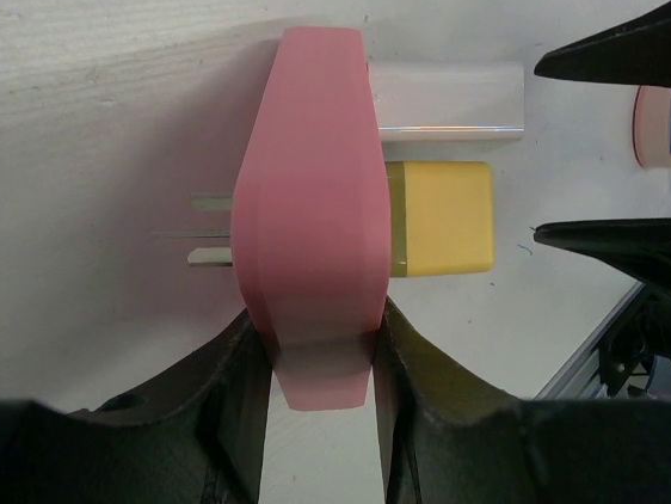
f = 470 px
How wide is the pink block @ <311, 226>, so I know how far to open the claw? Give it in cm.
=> 3.1
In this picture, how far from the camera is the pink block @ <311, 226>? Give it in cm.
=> 9.1
